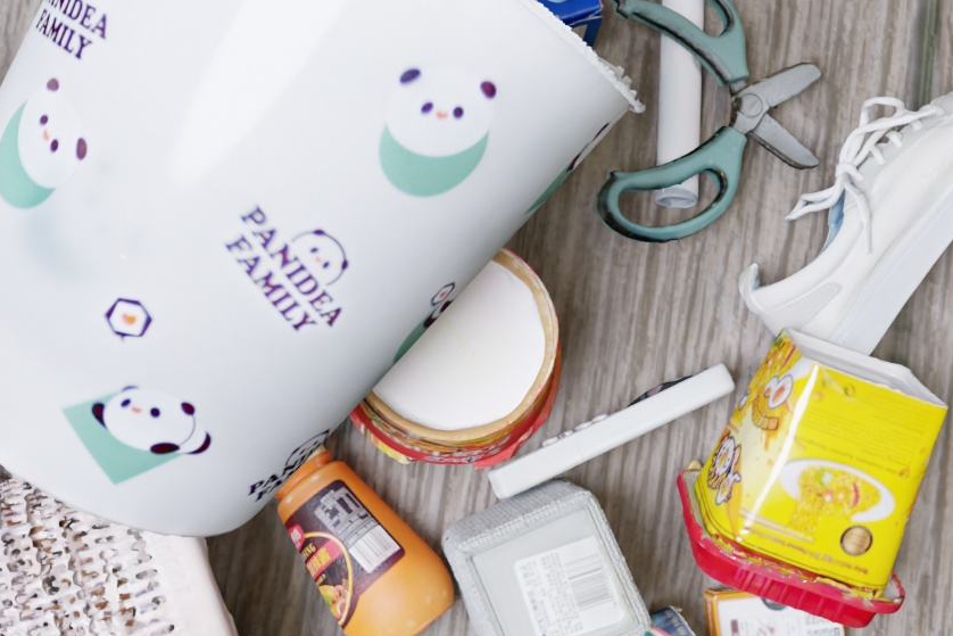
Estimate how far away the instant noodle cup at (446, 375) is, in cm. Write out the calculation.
Edges: (541, 280), (384, 453)
Actual span ≈ 13.1 cm
Span in the image = √((541 - 384)² + (453 - 280)²) = 234 px
Focal length ≈ 1040 px
Distance = focal length · actual span / span in the image = 1040 · 13.1 / 234 = 58.2 cm
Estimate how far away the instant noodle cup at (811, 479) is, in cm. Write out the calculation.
Edges: (849, 348), (768, 599)
Actual span ≈ 14.2 cm
Span in the image = √((849 - 768)² + (599 - 348)²) = 264 px
Distance = focal length · actual span / span in the image = 1040 · 14.2 / 264 = 55.9 cm
